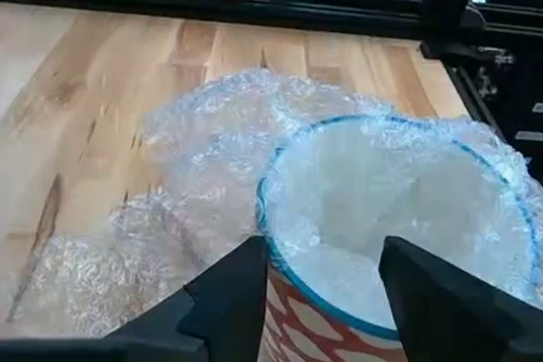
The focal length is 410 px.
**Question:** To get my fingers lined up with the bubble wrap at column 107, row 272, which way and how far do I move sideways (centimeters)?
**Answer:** Left: 9.8 cm

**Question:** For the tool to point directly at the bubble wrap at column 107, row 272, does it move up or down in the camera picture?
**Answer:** Down

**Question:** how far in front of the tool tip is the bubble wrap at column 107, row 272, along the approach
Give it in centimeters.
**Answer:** 6.8 cm

